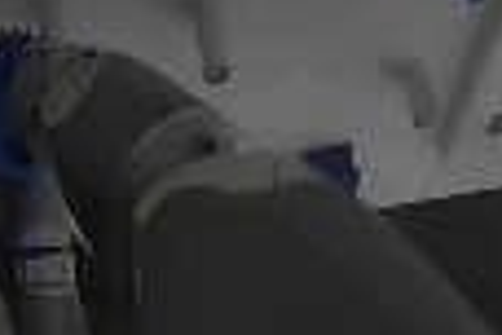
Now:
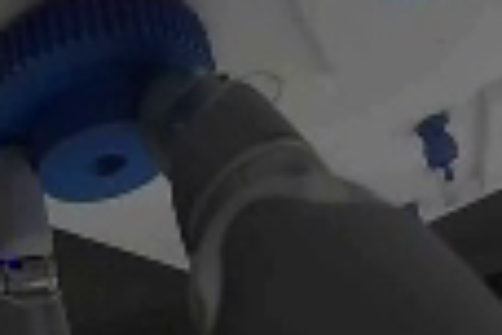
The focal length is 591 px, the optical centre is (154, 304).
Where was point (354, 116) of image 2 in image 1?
out of view
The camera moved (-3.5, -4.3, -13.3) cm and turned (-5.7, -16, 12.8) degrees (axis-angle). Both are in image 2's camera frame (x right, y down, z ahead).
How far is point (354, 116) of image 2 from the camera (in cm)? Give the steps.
In image 1: out of view, so can't triangulate
Estimated depth ≈ 20.2 cm
